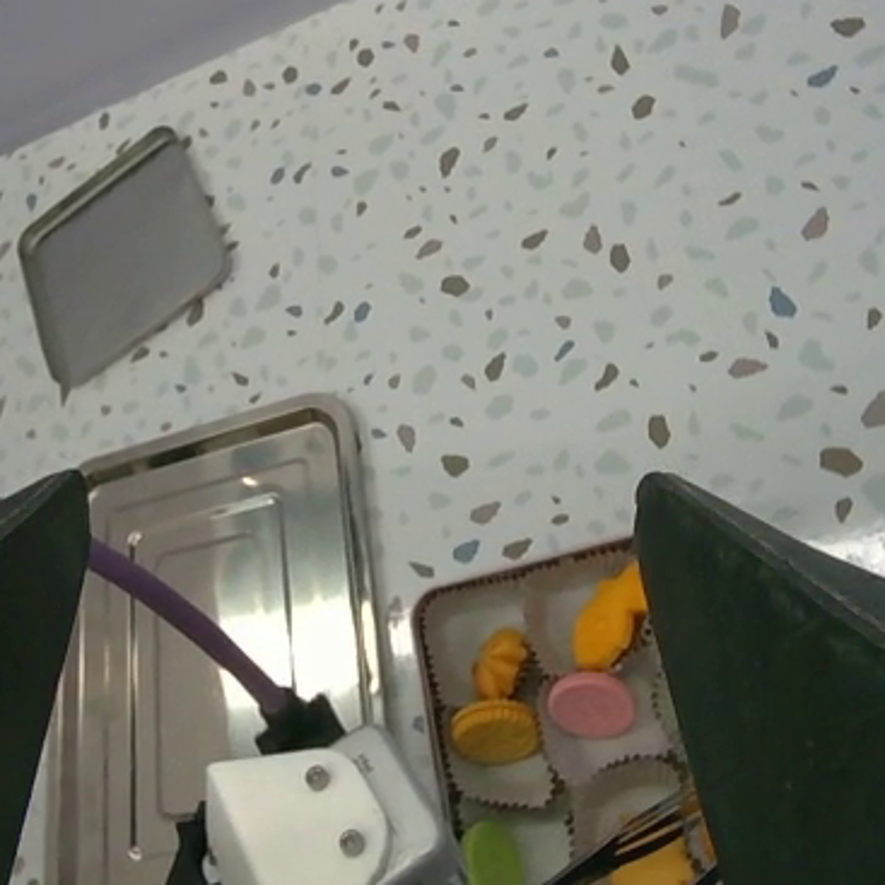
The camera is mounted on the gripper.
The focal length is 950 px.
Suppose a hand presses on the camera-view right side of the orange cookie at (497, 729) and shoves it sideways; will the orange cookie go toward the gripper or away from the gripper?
toward the gripper
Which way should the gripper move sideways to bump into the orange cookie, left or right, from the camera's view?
right
